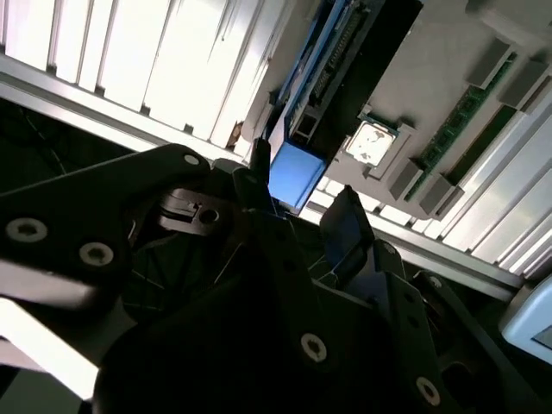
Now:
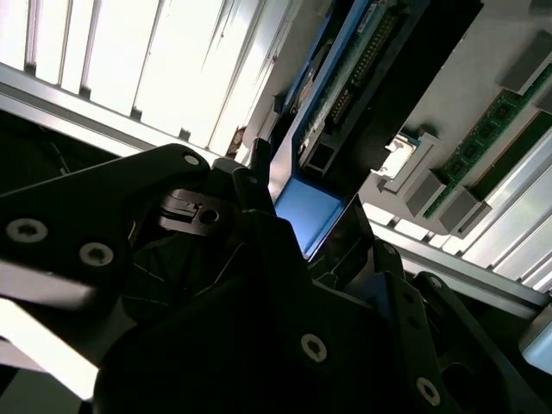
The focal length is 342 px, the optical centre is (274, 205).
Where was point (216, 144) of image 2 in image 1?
[217, 137]
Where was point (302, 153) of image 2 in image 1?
[292, 124]
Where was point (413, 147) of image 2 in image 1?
[393, 137]
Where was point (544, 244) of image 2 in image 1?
[516, 228]
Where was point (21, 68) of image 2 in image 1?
[43, 69]
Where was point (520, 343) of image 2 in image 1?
[499, 323]
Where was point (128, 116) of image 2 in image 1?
[138, 112]
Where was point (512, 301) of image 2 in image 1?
[491, 284]
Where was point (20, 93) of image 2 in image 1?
[41, 91]
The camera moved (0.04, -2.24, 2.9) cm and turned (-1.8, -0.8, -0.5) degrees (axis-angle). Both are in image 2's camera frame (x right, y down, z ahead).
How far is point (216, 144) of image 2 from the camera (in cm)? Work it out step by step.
In image 1: (217, 137)
Lens distortion: small
Without the rotation = (217, 137) rotated by (1.8, 0.8, 0.5) degrees = (222, 125)
Parallax in y = 125 − 144 = -19 px
Pixels from centre = 125 − 205 = -80 px
Depth = (focal length × move down − pixels from centre × move ahead) ÷ parallax = (342 × (-2.24) − (-80) × 2.9) ÷ (-19) = (-766.08 − (-232)) ÷ (-19) = -534.08 ÷ (-19) = 28.1 cm
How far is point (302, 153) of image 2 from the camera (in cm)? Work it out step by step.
In image 1: (292, 124)
Lens distortion: small
Without the rotation = (292, 124) rotated by (1.8, 0.8, 0.5) degrees = (298, 113)
Parallax in y = 113 − 153 = -40 px
Pixels from centre = 113 − 205 = -92 px
Depth = (focal length × move down − pixels from centre × move ahead) ÷ parallax = (342 × (-2.24) − (-92) × 2.9) ÷ (-40) = (-766.08 − (-266.8)) ÷ (-40) = -499.28 ÷ (-40) = 12.5 cm
